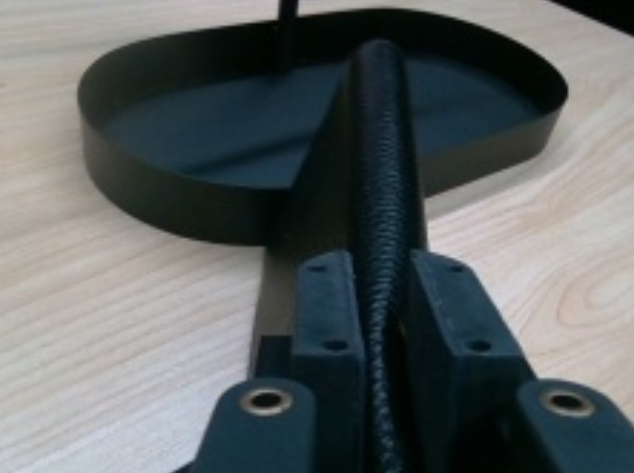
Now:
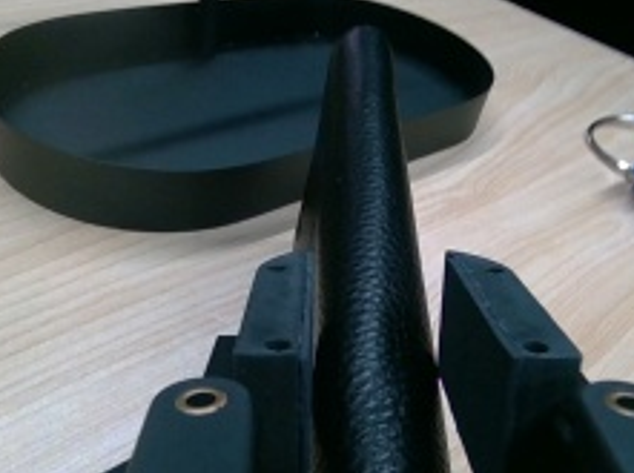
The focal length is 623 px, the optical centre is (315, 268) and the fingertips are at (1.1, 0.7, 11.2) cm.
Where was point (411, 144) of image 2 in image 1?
[485, 159]
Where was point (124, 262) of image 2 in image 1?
[219, 274]
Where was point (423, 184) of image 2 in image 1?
[499, 199]
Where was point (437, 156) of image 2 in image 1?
[512, 170]
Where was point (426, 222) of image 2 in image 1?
[504, 237]
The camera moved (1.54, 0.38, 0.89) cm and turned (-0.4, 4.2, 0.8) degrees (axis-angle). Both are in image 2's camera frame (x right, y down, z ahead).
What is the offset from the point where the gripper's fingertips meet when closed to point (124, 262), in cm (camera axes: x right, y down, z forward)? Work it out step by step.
In image 1: (219, 274)
Lens distortion: small
Corrected for the turn = (219, 274) rotated by (0.4, -4.2, -0.8) degrees = (172, 271)
Shift in x = 172 − 124 = 48 px
Pixels from centre = 172 − 315 = -143 px
Depth = (focal length × move right − pixels from centre × move ahead) / shift = (623 × 1.54 − (-143) × 0.89) / 48 = (959.42 − (-127.27)) / 48 = 1086.69 / 48 = 22.6 cm
Right of the camera = (x − centre x) × depth / focal length = (124 − 315) × 22.6 / 623 = -6.9 cm
Down from the camera = (y − centre y) × depth / focal length = (262 − 268) × 22.6 / 623 = -0.2 cm
Offset = (right, down, depth) − fingertips = (-6.9, -0.2, 22.6) − (1.1, 0.7, 11.2) = (-8.0, -0.9, 11.4) cm
Between the fingers? no
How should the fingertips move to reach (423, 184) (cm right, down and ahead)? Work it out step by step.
In image 1: (499, 199)
Lens distortion: small
Corrected for the turn = (499, 199) rotated by (0.4, -4.2, -0.8) degrees = (449, 194)
Shift in x = 449 − 423 = 26 px
Pixels from centre = 449 − 315 = 134 px
Depth = (focal length × move right − pixels from centre × move ahead) / shift = (623 × 1.54 − 134 × 0.89) / 26 = (959.42 − 119.26) / 26 = 840.16 / 26 = 32.3 cm
Right of the camera = (x − centre x) × depth / focal length = (423 − 315) × 32.3 / 623 = 5.6 cm
Down from the camera = (y − centre y) × depth / focal length = (184 − 268) × 32.3 / 623 = -4.4 cm
Offset = (right, down, depth) − fingertips = (5.6, -4.4, 32.3) − (1.1, 0.7, 11.2) = (4.5, -5.1, 21.1) cm
Between the fingers? no
